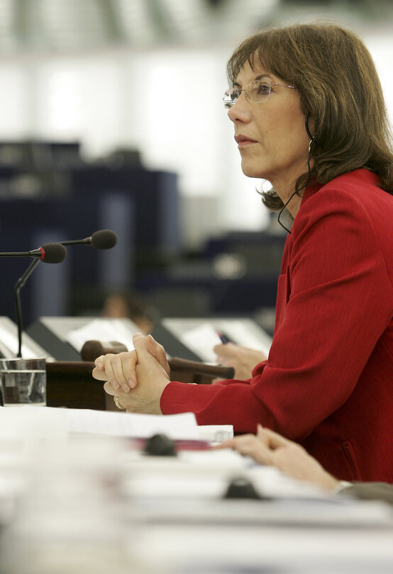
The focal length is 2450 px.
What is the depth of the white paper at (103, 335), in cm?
416.4
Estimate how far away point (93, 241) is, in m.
3.923
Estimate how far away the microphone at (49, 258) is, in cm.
383.1
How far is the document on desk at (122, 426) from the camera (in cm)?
326.3
